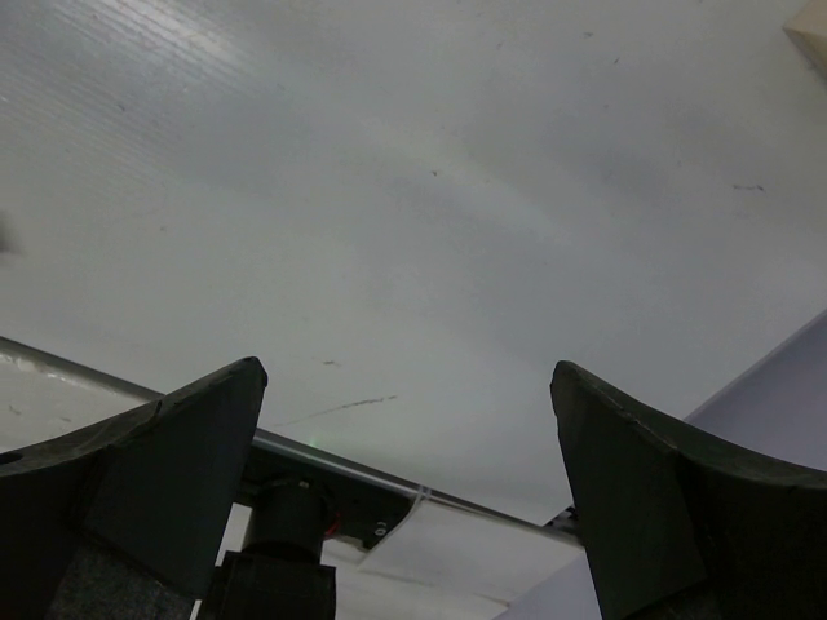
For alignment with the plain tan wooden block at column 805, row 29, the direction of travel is right.
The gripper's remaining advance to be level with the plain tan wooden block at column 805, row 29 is 6 inches.
